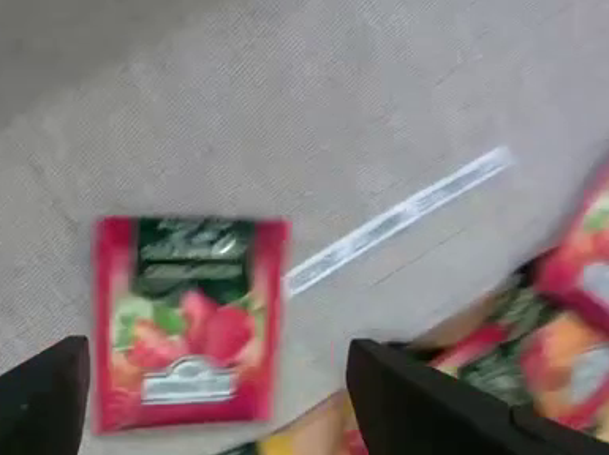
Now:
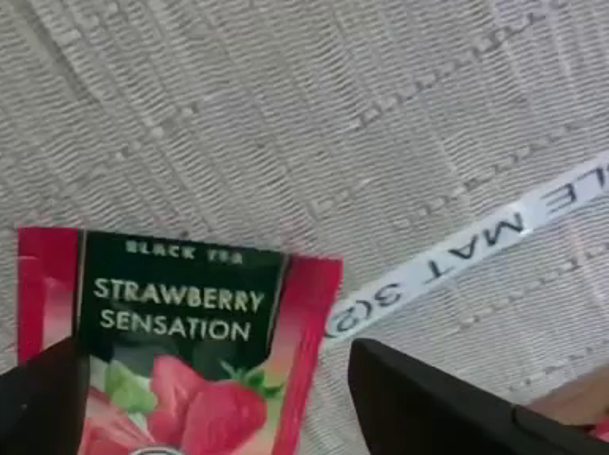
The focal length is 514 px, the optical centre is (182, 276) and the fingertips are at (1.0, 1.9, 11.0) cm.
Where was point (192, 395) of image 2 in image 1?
[207, 317]
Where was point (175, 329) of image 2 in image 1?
[193, 274]
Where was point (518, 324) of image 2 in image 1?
[410, 280]
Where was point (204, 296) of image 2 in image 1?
[210, 251]
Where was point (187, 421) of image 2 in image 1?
[207, 335]
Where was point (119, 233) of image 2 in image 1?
[158, 216]
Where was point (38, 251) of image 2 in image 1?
[109, 232]
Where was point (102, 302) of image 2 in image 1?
[148, 260]
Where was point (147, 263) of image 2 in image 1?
[174, 233]
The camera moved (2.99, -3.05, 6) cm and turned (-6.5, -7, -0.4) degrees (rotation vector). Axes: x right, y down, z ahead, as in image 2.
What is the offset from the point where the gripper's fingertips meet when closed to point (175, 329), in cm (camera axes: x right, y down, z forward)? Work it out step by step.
In image 1: (193, 274)
Lens distortion: small
Corrected for the turn = (193, 274) rotated by (6.5, 7, 0.4) degrees = (257, 215)
Disparity in y = 215 - 329 = -114 px
Pixels from centre = 215 - 276 = -61 px
Depth = (focal length * move down - pixels from centre * move ahead) / disparity = (514 * (-3.05) - (-61) * 6) / (-114) = (-1567.7 - (-366)) / (-114) = -1201.7 / (-114) = 10.5 cm
Right of the camera = (x - centre x) * depth / focal length = (175 - 182) * 10.5 / 514 = -0.1 cm
Down from the camera = (y - centre y) * depth / focal length = (329 - 276) * 10.5 / 514 = 1.1 cm
From the fingertips = (right, down, depth) - fingertips = (-0.1, 1.1, 10.5) - (1.0, 1.9, 11.0) = (-1.1, -0.8, -0.5) cm
Would the fingertips close on that exact spot? yes
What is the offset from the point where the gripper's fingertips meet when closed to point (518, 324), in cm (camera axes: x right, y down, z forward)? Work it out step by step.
In image 1: (410, 280)
Lens distortion: small
Corrected for the turn = (410, 280) rotated by (6.5, 7, 0.4) degrees = (492, 222)
Disparity in y = 222 - 324 = -102 px
Pixels from centre = 222 - 276 = -54 px
Depth = (focal length * move down - pixels from centre * move ahead) / disparity = (514 * (-3.05) - (-54) * 6) / (-102) = (-1567.7 - (-324)) / (-102) = -1243.7 / (-102) = 12.2 cm
Right of the camera = (x - centre x) * depth / focal length = (518 - 182) * 12.2 / 514 = 8.0 cm
Down from the camera = (y - centre y) * depth / focal length = (324 - 276) * 12.2 / 514 = 1.1 cm
From the fingertips = (right, down, depth) - fingertips = (8.0, 1.1, 12.2) - (1.0, 1.9, 11.0) = (7.0, -0.8, 1.2) cm
Would the fingertips close on that exact spot? no
